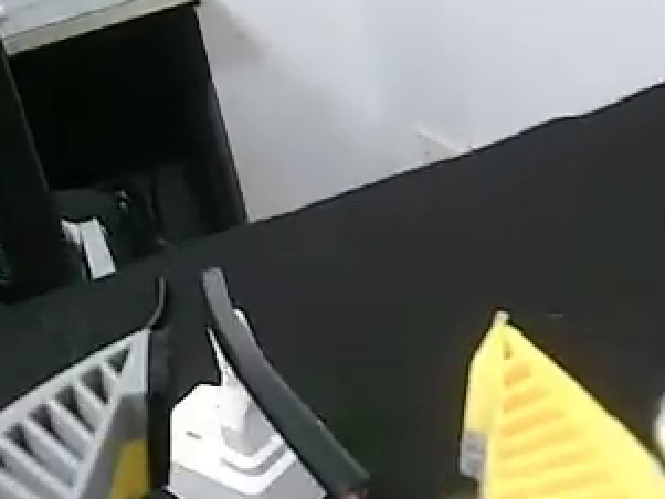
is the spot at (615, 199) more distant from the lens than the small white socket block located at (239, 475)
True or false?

True.

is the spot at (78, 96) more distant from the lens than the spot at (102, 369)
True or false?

True.

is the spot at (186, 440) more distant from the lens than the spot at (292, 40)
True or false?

False.

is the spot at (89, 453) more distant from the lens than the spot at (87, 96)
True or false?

False.

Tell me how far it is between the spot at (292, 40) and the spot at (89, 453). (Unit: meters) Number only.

1.609

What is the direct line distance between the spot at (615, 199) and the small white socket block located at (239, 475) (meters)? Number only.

0.202

